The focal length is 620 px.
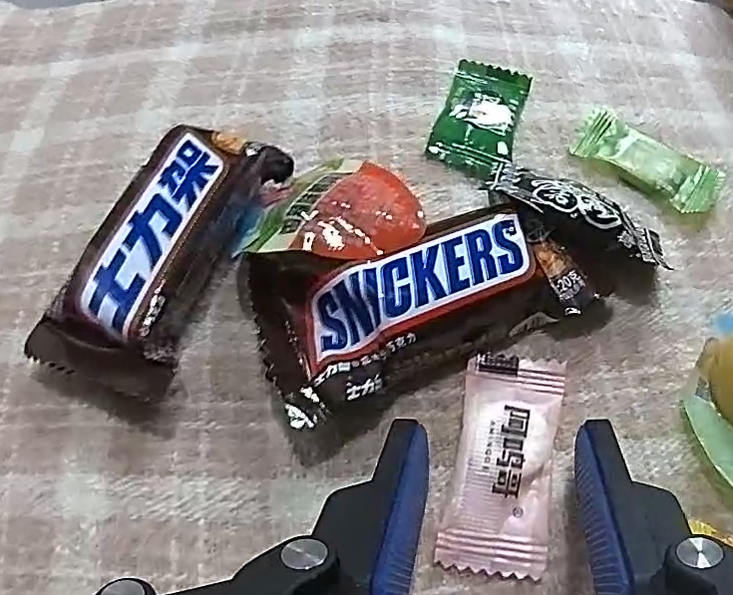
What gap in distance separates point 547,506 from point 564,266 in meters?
0.055

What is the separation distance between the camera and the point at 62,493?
0.118 meters

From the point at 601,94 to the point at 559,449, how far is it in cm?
12.7

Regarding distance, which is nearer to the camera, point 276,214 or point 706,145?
point 276,214

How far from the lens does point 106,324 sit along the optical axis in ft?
0.410

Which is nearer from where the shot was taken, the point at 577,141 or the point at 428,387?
the point at 428,387

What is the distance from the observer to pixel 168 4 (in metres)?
0.215

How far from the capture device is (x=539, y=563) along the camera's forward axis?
10.9cm

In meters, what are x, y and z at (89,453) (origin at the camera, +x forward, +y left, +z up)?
(0.123, 0.063, -0.034)

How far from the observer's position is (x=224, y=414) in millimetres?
129

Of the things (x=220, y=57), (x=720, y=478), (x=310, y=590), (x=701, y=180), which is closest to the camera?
(x=310, y=590)

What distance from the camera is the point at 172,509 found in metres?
0.117

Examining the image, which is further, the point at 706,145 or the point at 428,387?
the point at 706,145

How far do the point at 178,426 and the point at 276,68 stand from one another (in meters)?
0.122

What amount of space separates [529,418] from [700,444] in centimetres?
4.1

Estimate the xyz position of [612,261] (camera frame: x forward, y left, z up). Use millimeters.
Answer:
(141, -60, 9)

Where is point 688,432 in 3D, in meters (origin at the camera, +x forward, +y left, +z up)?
(0.124, -0.072, -0.032)

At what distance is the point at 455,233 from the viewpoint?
134 mm

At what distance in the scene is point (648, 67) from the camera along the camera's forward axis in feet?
0.655

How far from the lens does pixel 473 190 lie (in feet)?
0.534

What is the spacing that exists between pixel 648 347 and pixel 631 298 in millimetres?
14

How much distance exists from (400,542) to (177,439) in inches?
2.28

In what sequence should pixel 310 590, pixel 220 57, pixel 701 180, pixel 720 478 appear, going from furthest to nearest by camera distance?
pixel 220 57 → pixel 701 180 → pixel 720 478 → pixel 310 590
